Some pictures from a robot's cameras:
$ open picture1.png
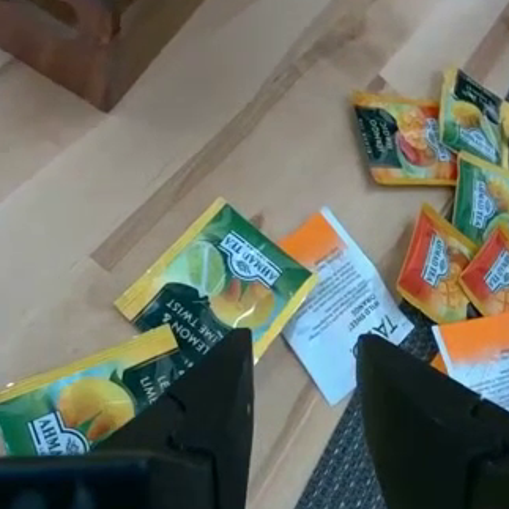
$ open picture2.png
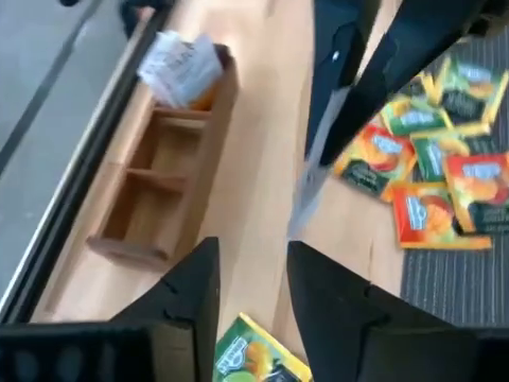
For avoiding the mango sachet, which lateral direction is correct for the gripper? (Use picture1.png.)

left

